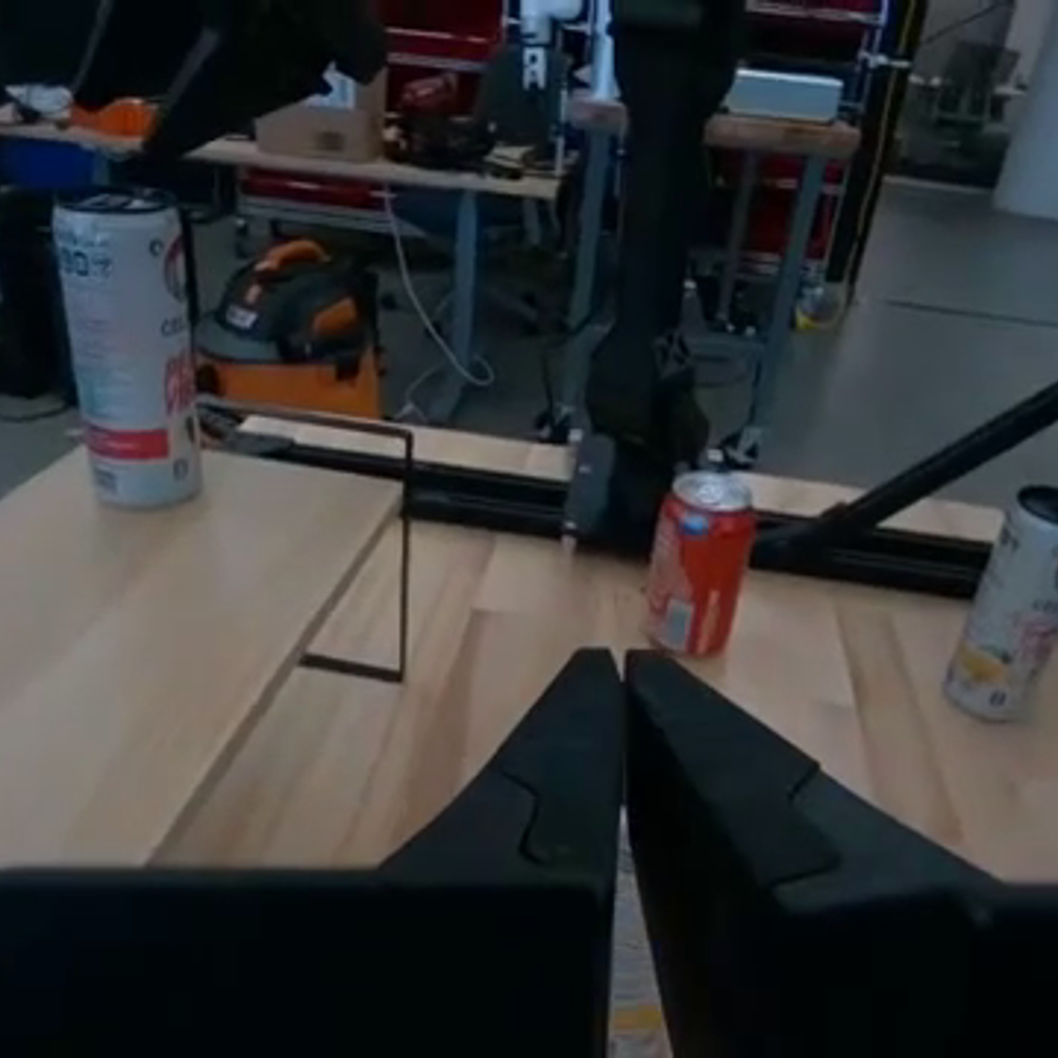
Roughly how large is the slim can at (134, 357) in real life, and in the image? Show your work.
Real size ≈ 15.7 cm
Opposite edges: (112, 190), (155, 507)
Apparent size = √((155 - 112)² + (507 - 190)²) = 320 px
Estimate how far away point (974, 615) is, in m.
0.644
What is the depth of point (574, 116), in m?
2.674
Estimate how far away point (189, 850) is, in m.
0.496
